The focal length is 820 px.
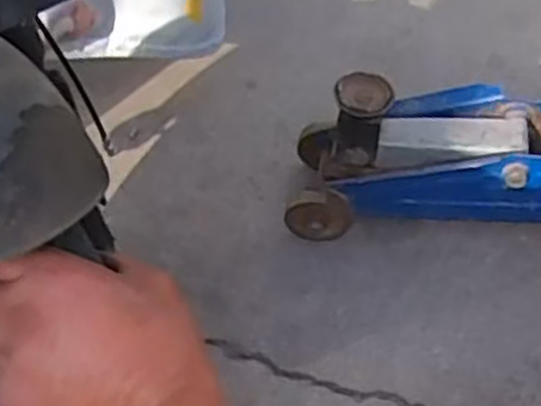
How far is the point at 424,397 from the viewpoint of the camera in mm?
724

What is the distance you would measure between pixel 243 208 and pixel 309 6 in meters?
0.326

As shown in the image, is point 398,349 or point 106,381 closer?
point 106,381

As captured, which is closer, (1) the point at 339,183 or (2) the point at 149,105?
(1) the point at 339,183

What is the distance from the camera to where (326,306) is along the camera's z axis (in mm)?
787

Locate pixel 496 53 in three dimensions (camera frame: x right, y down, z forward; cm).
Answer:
(28.1, -18.6, 99.9)

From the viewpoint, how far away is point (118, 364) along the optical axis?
384 mm

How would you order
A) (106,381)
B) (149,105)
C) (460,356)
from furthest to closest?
(149,105)
(460,356)
(106,381)

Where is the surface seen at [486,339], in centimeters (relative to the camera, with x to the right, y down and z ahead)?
(20.3, 12.8, 74.9)

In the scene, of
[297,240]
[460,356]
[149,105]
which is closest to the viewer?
[460,356]

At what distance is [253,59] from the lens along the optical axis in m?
1.013

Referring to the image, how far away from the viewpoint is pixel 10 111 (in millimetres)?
421

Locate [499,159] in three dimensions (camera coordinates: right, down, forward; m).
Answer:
(0.210, -0.040, 0.733)

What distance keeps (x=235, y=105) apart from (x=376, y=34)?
0.210 metres

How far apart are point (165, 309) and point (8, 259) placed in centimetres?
7.6

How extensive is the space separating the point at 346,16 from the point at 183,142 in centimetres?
28.9

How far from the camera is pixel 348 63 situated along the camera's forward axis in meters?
1.014

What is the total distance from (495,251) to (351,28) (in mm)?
378

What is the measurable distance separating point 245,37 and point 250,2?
1.85 inches

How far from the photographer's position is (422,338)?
75.8cm

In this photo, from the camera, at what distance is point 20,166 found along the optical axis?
40.5 cm

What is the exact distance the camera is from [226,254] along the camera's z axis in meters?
0.835

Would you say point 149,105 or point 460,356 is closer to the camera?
point 460,356
